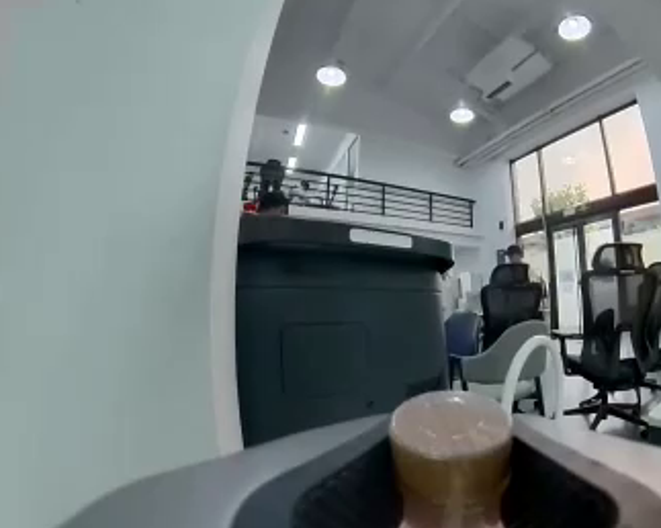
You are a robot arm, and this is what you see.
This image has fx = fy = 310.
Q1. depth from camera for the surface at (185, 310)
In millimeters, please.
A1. about 197 millimeters

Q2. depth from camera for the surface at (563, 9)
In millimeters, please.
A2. about 2644 millimeters

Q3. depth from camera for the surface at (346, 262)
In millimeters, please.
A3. about 569 millimeters

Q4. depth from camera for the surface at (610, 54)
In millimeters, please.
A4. about 2788 millimeters

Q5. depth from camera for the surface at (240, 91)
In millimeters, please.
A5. about 225 millimeters

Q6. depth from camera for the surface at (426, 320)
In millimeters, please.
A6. about 638 millimeters

